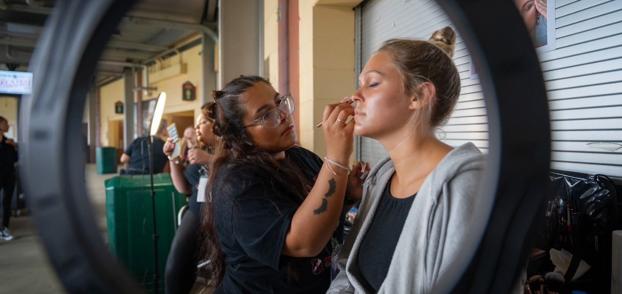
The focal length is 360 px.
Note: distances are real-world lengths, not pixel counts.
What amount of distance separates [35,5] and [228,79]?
450 centimetres

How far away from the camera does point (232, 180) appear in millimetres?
981

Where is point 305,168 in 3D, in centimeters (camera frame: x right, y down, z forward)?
(-2, 8, 127)

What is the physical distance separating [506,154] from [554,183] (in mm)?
1109

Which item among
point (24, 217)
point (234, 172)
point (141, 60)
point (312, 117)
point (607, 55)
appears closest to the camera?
point (234, 172)

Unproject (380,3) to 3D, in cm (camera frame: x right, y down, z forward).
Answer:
(45, -93, 236)

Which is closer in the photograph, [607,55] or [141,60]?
[607,55]

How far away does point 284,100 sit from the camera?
1.21 m

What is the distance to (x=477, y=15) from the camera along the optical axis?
353 millimetres

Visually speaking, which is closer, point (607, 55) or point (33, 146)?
point (33, 146)

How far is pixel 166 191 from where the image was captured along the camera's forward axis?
3102 mm

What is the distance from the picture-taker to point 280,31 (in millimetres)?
3197

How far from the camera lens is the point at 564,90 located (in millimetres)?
1401

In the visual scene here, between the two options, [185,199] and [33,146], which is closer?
[33,146]

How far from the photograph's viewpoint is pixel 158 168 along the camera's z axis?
3.92 metres

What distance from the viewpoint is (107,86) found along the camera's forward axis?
12758 mm

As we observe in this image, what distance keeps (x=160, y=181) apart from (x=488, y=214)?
318cm

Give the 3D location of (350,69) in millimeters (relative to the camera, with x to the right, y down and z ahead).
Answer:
(287, -556, 2621)

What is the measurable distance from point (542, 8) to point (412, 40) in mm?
926

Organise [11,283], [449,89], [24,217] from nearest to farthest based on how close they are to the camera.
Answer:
[449,89], [11,283], [24,217]

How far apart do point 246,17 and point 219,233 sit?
9.31ft

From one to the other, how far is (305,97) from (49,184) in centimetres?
235

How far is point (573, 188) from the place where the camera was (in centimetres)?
120
